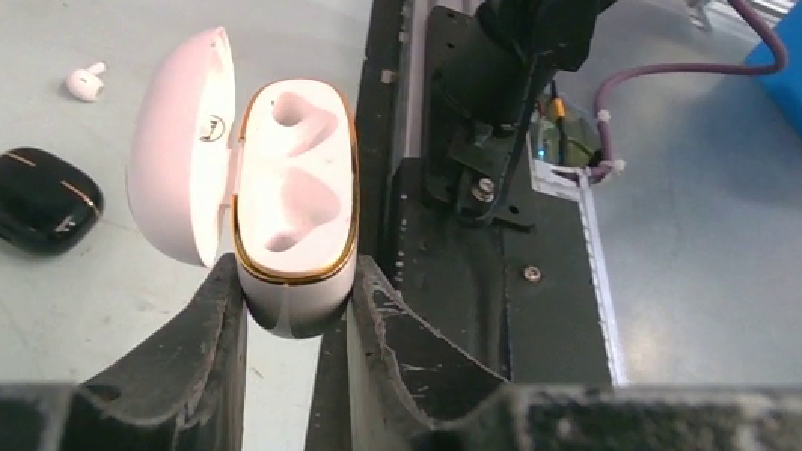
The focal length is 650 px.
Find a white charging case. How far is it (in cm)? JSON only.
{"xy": [276, 180], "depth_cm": 12.0}
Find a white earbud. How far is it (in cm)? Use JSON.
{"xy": [86, 86], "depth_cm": 34.4}
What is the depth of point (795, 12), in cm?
55.8
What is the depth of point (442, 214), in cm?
36.7
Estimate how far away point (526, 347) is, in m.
0.324
